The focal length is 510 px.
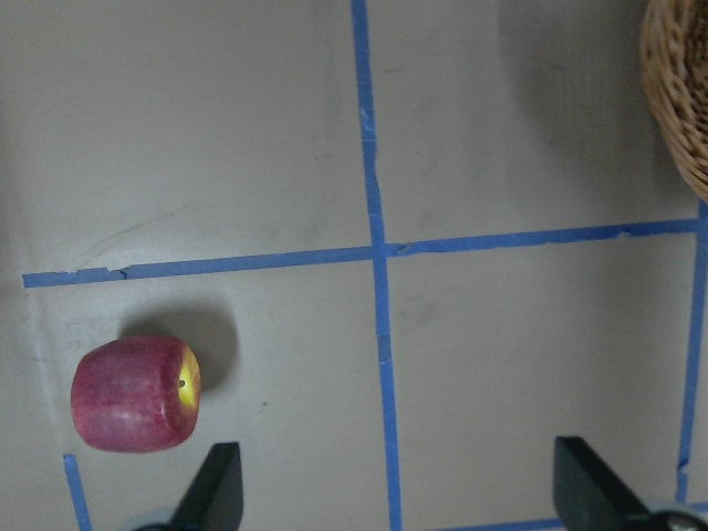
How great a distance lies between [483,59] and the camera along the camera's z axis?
1.099 feet

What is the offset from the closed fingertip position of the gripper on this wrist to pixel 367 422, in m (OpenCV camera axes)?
(-0.003, 0.062, 0.232)

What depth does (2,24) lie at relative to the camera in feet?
1.04

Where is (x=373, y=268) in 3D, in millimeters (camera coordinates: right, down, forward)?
(12, 2, 365)

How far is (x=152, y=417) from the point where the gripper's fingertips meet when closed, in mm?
209

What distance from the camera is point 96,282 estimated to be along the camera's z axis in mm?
359

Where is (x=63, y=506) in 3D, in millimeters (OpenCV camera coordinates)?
(-229, 188, 399)

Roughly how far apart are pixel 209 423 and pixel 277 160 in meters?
0.20

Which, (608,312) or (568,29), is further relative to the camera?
(608,312)

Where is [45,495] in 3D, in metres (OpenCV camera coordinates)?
(-0.241, 0.178, 0.397)

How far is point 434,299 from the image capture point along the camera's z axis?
372mm

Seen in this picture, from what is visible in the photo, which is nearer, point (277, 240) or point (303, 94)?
point (303, 94)

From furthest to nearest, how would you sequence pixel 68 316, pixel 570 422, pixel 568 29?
pixel 570 422
pixel 68 316
pixel 568 29

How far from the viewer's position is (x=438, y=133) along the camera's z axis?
345 millimetres

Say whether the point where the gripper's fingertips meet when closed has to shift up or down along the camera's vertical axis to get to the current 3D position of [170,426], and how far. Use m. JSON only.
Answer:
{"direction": "down", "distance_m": 0.042}

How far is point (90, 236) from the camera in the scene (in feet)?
1.15

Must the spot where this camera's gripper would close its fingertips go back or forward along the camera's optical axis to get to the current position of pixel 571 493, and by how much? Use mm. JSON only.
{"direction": "back", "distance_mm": 27}

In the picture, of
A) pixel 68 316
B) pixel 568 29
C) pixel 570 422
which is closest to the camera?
pixel 568 29

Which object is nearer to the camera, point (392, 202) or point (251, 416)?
point (392, 202)

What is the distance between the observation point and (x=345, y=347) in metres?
0.38

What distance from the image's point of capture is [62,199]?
34.4 centimetres

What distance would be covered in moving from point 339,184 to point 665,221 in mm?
233

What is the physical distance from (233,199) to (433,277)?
0.488 ft

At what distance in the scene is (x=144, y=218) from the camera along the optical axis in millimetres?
349

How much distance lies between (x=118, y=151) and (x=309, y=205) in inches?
5.09

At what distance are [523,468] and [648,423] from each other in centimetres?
10.4

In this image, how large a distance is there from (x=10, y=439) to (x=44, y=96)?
253 millimetres
